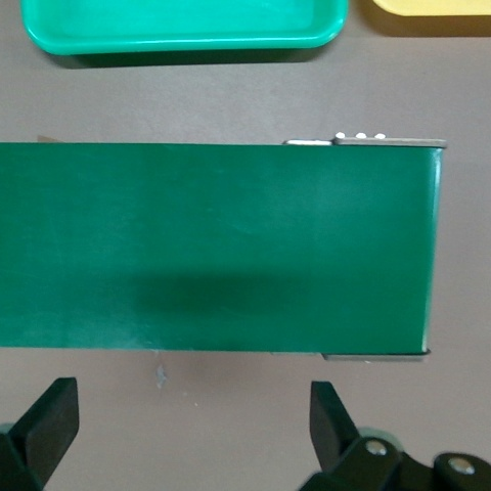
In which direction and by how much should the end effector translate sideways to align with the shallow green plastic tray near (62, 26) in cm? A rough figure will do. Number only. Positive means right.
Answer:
-12
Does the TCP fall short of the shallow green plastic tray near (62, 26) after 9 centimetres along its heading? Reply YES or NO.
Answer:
YES
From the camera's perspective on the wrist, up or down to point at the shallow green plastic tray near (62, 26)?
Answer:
up
